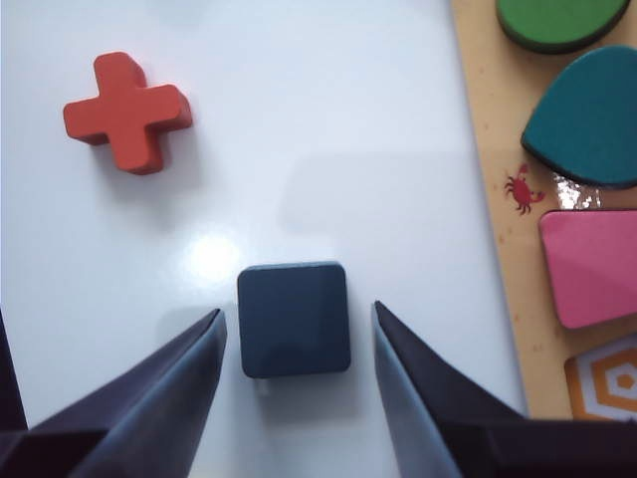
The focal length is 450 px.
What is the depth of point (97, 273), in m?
0.16
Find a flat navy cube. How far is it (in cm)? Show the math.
Location: (295, 319)
Opposite edges: (290, 264), (297, 374)
Size in pixels = √((297 - 290)² + (374 - 264)²) = 110 px
Actual size ≈ 3.5 cm
Depth = focal length × actual size / size in pixels = 450 × 3.5 / 110 = 14.3 cm
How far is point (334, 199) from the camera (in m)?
0.16
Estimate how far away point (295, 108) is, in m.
0.15
